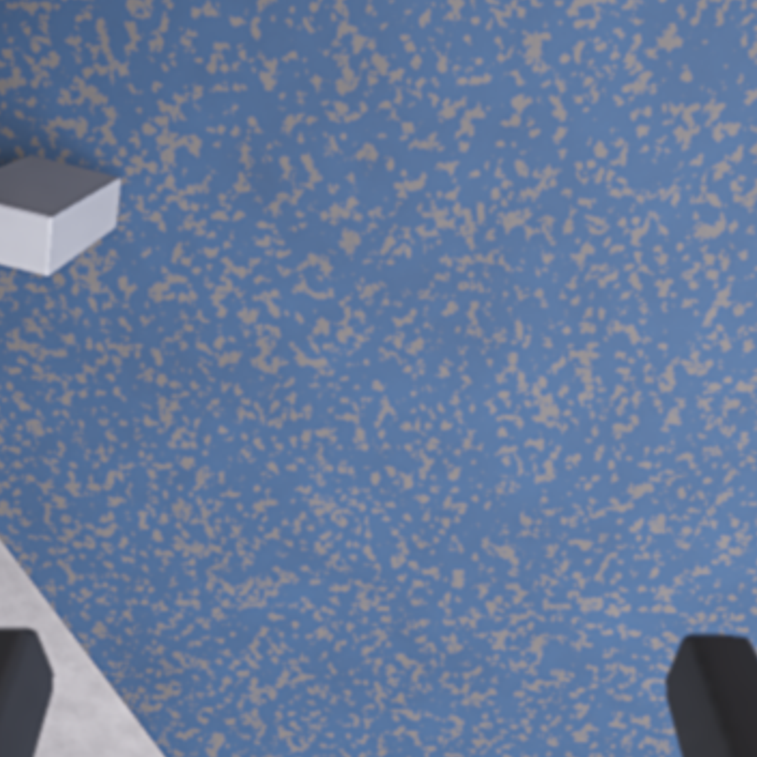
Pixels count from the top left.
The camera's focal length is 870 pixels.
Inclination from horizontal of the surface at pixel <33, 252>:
0 deg
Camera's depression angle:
66 deg
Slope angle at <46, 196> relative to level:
90 deg
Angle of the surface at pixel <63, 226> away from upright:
0 deg
